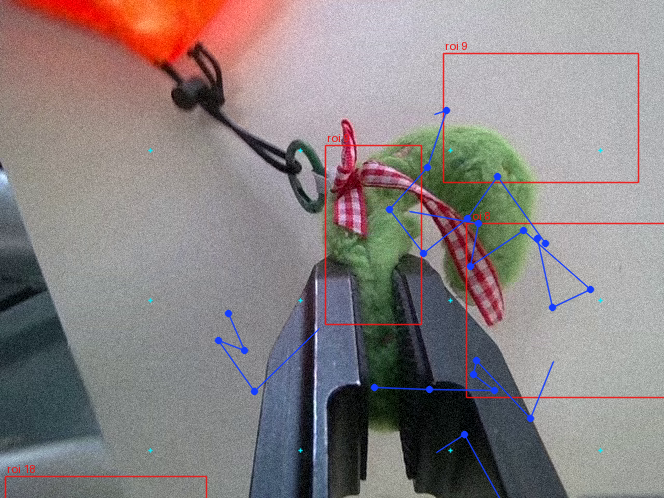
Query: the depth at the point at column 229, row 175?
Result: about 6.1 inches
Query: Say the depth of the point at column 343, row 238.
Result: about 3.4 inches
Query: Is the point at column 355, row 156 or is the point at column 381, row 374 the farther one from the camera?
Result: the point at column 355, row 156
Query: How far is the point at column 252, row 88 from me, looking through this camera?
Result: about 6.6 inches
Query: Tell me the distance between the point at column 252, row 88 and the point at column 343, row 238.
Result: about 4.3 inches
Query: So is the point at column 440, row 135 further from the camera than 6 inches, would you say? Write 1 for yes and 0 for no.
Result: 0
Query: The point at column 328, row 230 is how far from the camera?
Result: about 3.6 inches
